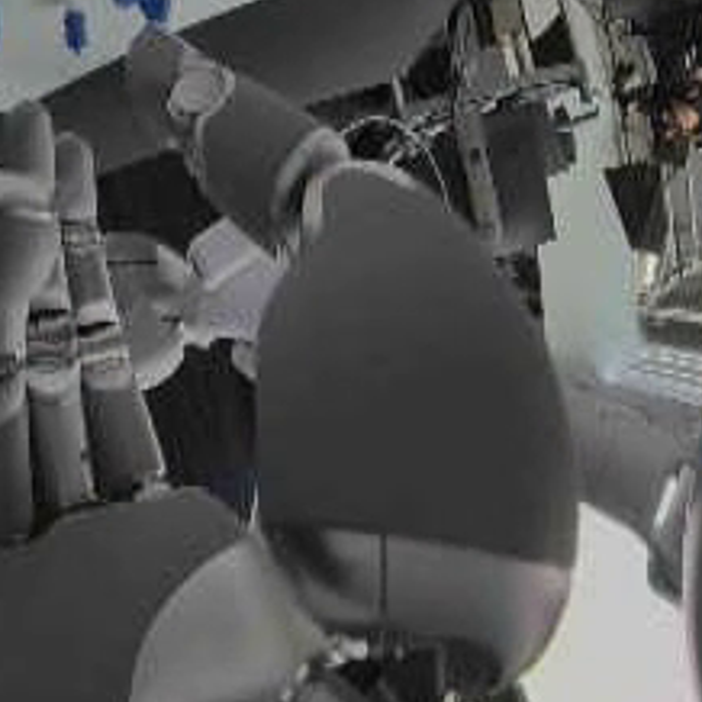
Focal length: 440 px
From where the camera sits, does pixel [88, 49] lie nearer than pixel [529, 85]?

yes

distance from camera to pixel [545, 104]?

approximately 5 feet

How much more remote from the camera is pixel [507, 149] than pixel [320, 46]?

approximately 3 feet

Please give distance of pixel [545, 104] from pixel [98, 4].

approximately 5 feet

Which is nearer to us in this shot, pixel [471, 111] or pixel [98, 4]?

pixel [98, 4]

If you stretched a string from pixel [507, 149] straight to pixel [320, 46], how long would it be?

approximately 4 feet

